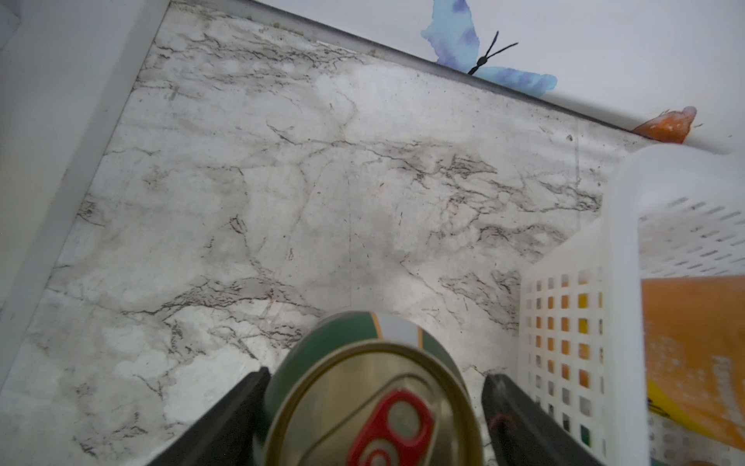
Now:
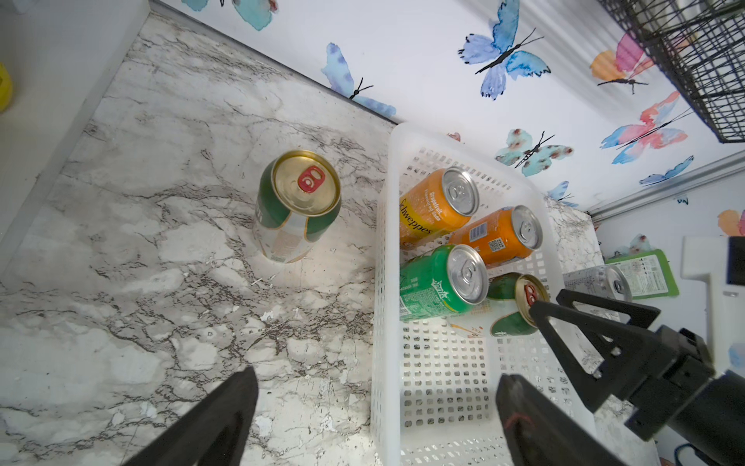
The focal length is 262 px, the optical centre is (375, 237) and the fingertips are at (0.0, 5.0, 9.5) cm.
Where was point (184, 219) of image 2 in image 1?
[201, 346]
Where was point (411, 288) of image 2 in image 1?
out of view
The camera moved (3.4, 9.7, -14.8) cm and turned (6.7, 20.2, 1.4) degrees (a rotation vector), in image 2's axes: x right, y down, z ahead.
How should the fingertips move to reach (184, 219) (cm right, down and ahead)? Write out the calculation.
In image 1: (201, 346)
Lens distortion: small
With the camera's turn undone = (201, 346) rotated by (-6.7, -20.2, -1.4) degrees = (-3, 450)
Disparity in y = 450 − 219 = 231 px
Pixels from centre = 450 − 237 = 213 px
Depth = (focal length × move down − pixels from centre × move ahead) ÷ disparity = (262 × 9.7 − 213 × (-14.8)) ÷ 231 = (2541.4 − (-3152.4)) ÷ 231 = 5693.8 ÷ 231 = 24.6 cm
Right of the camera ≈ -18.1 cm
Down from the camera ≈ -1.6 cm
Offset = (right, down, depth) − fingertips = (-18.1, -1.6, 24.6) − (0.0, 5.0, 9.5) = (-18.1, -6.6, 15.1) cm
Between the fingers? no
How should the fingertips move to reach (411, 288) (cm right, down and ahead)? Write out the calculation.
In image 1: out of view, so can't triangulate
Estimated depth ≈ 26.0 cm
Right of the camera ≈ 3.6 cm
Down from the camera ≈ 4.7 cm
Offset = (right, down, depth) − fingertips = (3.6, 4.7, 26.0) − (0.0, 5.0, 9.5) = (3.6, -0.3, 16.5) cm
Between the fingers? no
